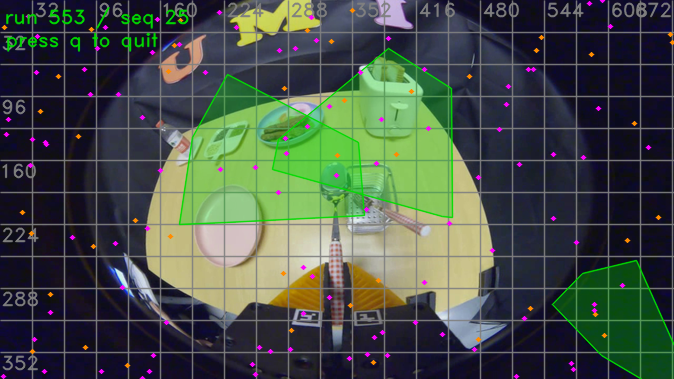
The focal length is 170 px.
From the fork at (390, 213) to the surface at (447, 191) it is 208 mm.
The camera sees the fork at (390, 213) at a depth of 222 mm.
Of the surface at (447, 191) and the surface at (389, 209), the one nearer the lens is the surface at (389, 209).
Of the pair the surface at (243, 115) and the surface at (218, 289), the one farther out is the surface at (243, 115).
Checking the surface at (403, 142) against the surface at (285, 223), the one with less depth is the surface at (285, 223).
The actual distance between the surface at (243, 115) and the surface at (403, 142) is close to 603 mm.
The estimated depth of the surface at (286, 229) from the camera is 325 mm.
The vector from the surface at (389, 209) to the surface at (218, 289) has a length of 438 mm.
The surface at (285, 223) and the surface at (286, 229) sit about 14 mm from each other.
